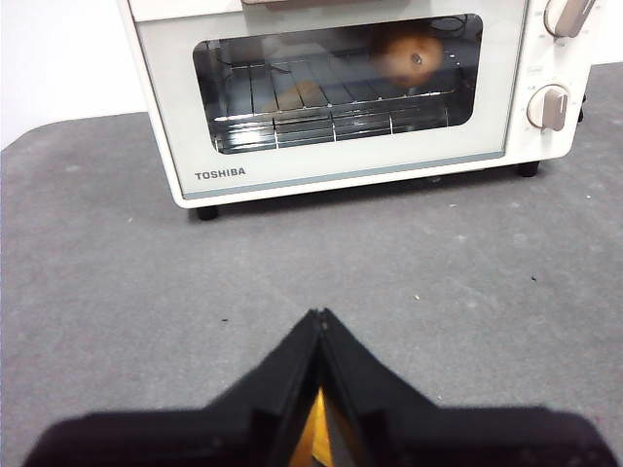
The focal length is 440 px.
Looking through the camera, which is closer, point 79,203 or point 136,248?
point 136,248

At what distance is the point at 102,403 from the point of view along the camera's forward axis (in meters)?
0.260

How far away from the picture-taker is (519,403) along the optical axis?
9.33 inches

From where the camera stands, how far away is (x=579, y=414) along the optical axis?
0.749ft

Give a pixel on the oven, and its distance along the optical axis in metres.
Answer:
(340, 170), 0.395 metres

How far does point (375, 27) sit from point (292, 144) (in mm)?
110

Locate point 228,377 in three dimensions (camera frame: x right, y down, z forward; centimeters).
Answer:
(-5.5, 8.7, 26.7)

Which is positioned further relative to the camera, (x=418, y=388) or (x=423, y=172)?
(x=423, y=172)

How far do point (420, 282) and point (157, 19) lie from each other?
0.260m

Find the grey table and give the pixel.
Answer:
(117,273)

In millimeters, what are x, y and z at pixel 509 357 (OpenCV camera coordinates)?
(112, 73, 262)

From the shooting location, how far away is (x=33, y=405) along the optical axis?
26.2cm

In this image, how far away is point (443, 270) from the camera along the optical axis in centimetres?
33.2

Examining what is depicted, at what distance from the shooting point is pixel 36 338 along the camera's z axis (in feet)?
1.014

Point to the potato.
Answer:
[411,56]

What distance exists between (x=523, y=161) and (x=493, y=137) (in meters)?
0.043

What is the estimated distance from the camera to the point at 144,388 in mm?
266

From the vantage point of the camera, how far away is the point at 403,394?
8.2 cm

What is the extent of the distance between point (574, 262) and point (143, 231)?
0.366m

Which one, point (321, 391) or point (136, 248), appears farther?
point (136, 248)
